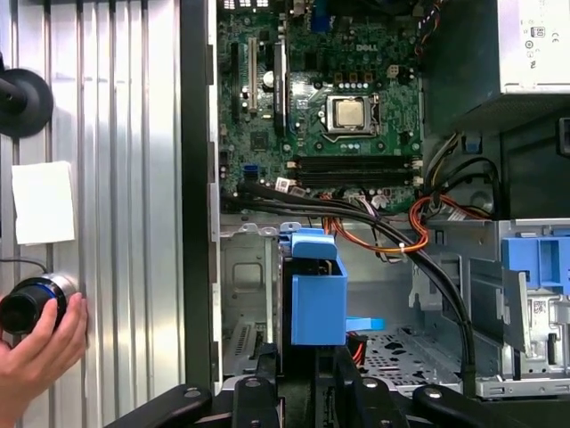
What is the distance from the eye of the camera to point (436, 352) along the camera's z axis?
362 mm

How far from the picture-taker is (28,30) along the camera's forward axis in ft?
1.419

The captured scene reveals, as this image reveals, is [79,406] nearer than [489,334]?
No

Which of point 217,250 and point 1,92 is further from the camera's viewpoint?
point 1,92

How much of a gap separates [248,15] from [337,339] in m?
0.421

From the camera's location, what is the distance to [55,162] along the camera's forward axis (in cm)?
42.8

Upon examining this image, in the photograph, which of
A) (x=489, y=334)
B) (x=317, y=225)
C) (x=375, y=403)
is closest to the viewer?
(x=375, y=403)

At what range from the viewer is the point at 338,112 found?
0.423 meters

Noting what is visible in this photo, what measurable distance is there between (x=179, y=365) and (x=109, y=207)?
214 millimetres

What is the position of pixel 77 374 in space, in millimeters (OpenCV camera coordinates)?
(-257, 193, 430)

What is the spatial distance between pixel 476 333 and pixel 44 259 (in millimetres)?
486

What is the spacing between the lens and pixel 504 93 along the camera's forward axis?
290 mm

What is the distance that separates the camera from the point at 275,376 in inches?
4.75

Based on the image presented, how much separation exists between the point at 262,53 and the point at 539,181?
34.5cm

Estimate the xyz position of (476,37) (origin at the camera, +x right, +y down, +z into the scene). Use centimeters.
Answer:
(17.6, -16.8, 32.2)

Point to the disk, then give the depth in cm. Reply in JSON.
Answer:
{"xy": [318, 300], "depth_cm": 12.1}

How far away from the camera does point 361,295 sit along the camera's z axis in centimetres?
44.2

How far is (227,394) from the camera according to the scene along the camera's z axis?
107 mm
